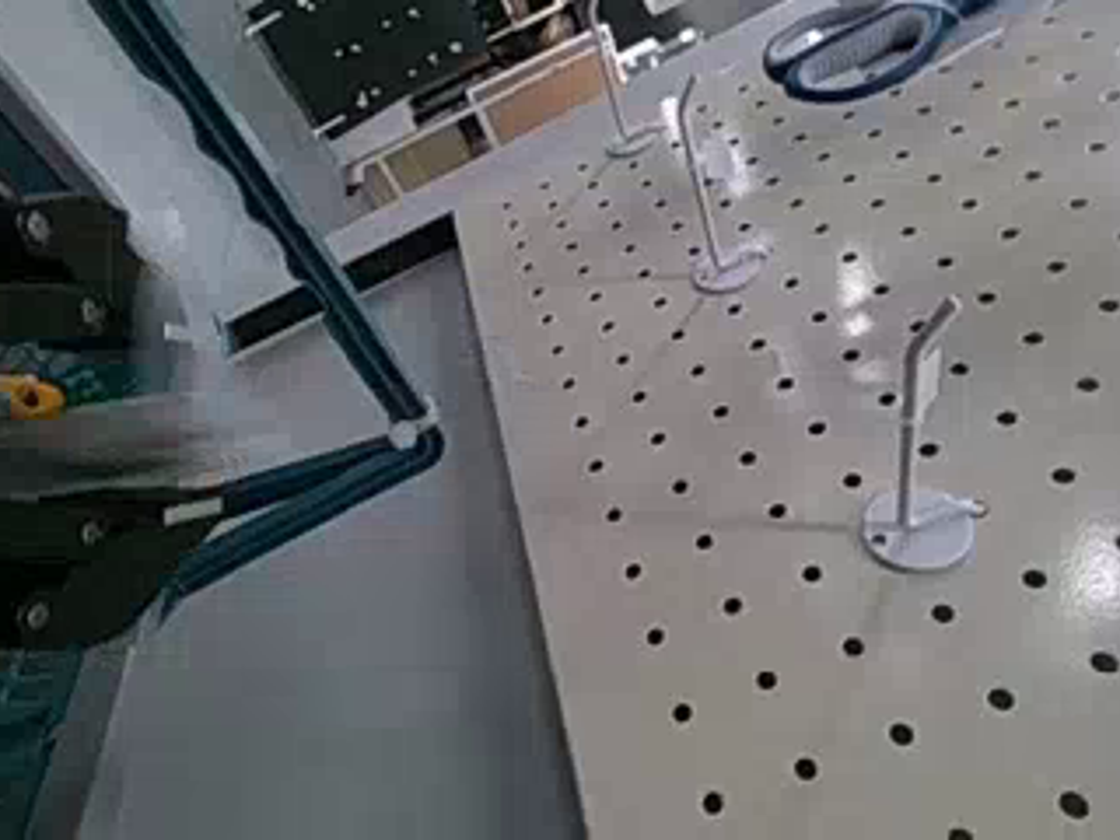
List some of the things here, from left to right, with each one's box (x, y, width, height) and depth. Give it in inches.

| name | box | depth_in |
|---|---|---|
| white hook stand | [679, 74, 91, 220] | 15.1 |
| white hook stand | [861, 298, 126, 272] | 10.0 |

